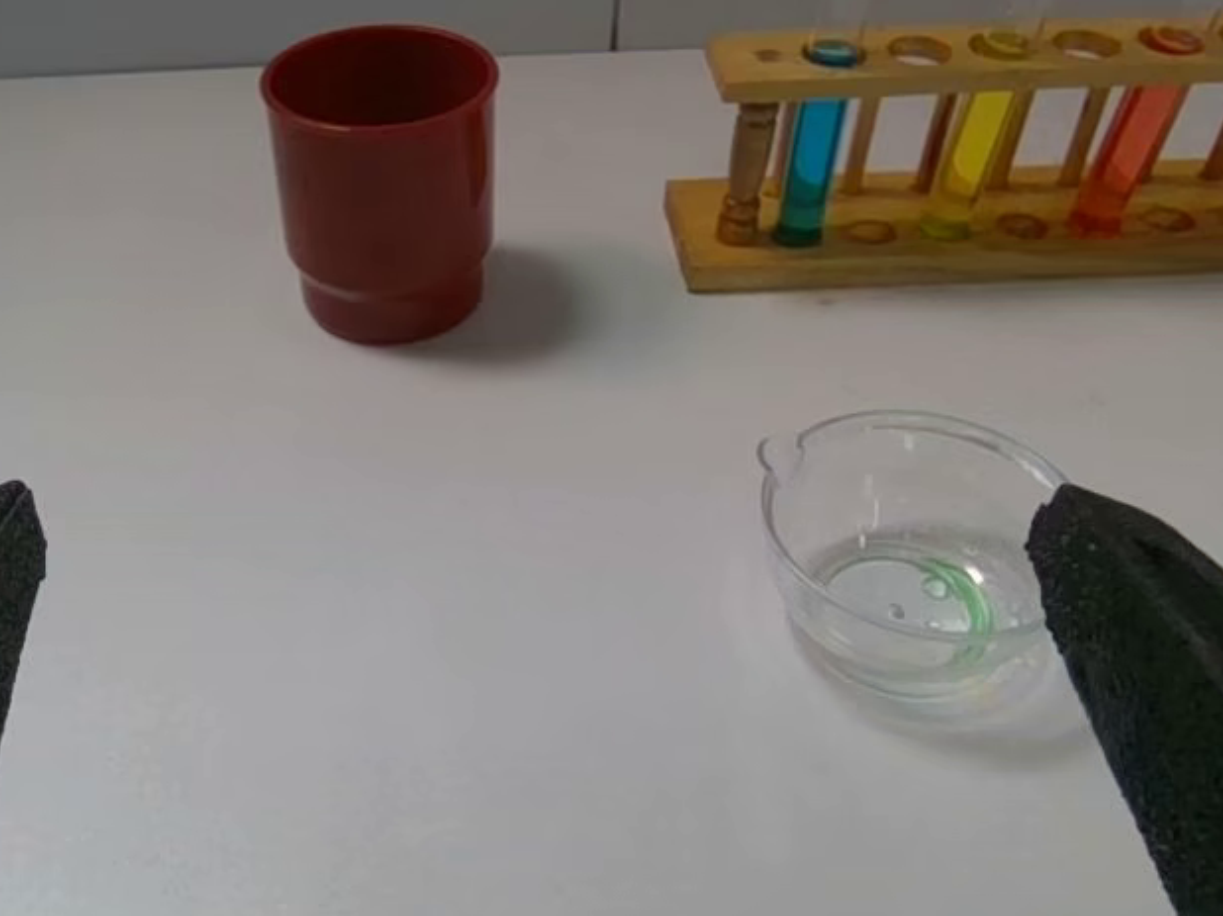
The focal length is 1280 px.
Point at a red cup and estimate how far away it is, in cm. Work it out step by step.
Position in the image: (388, 248)
Opposite edges: (378, 26), (378, 343)
Size in the image = 343 - 26 = 317 px
Physical size: about 11.6 cm
Depth = focal length * physical size / size in the image = 1280 * 11.6 / 317 = 46.8 cm
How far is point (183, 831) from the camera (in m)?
0.333
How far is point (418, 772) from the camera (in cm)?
34.3
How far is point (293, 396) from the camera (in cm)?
45.5
